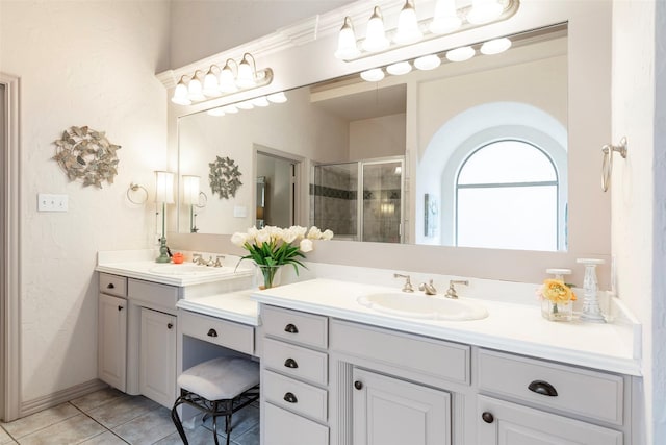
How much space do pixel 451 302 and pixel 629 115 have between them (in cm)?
86

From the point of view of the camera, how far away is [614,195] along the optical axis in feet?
4.02

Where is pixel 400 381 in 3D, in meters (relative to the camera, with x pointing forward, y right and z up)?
(1.25, 0.23, -0.55)

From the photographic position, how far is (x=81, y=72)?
7.70 feet

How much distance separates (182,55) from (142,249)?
59.1 inches

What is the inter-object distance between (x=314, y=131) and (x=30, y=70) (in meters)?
1.71

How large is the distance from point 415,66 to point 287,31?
83 cm

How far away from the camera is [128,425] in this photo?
200 centimetres

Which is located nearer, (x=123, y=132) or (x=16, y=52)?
(x=16, y=52)

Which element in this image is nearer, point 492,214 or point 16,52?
point 492,214

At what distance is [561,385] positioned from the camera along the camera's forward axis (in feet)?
3.17

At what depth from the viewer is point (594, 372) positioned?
929mm

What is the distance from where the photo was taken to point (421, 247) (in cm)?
171

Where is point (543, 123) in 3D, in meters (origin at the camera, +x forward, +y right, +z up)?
(1.45, 0.85, 0.40)

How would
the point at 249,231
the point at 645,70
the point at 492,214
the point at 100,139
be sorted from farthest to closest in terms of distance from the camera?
the point at 100,139, the point at 249,231, the point at 492,214, the point at 645,70

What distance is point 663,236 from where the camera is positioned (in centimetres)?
73

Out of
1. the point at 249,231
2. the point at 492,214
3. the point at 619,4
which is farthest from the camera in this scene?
the point at 249,231

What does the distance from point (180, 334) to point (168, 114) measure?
177 centimetres

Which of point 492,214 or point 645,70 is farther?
point 492,214

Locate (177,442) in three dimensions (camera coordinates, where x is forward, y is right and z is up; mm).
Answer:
(1844, -793, -1120)

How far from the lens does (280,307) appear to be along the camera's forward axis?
4.98 ft

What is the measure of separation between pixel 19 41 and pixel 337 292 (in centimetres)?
232

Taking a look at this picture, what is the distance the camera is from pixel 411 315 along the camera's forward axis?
48.3 inches
